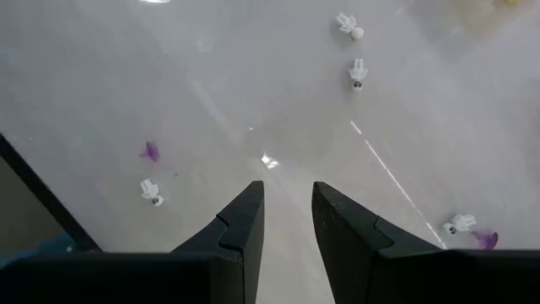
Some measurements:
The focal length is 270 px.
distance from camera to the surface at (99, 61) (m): 0.320
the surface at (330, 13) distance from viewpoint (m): 0.298
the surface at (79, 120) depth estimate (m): 0.329
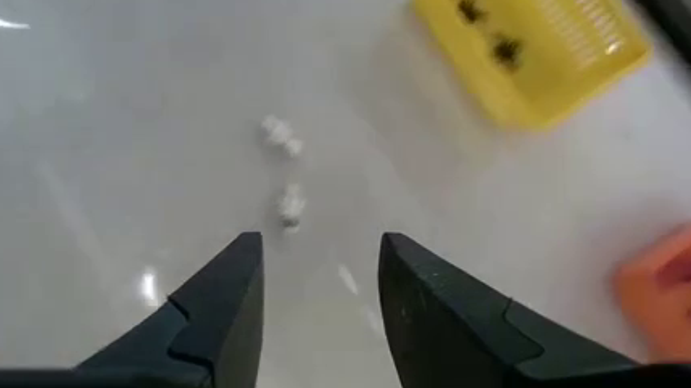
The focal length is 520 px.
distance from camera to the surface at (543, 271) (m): 0.408
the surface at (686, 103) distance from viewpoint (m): 0.456
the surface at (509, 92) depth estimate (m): 0.364
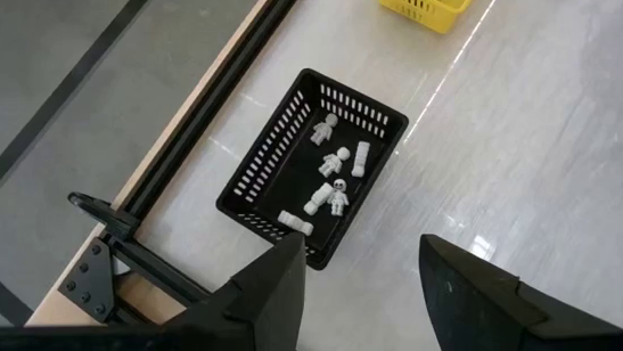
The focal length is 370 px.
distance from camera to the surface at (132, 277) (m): 0.379
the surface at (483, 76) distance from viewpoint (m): 0.381
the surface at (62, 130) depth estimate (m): 1.474
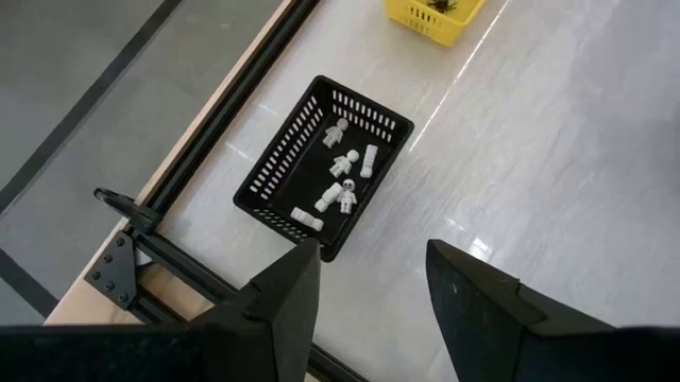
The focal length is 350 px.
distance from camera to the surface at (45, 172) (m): 1.386
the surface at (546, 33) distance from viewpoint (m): 0.394
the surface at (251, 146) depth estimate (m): 0.395
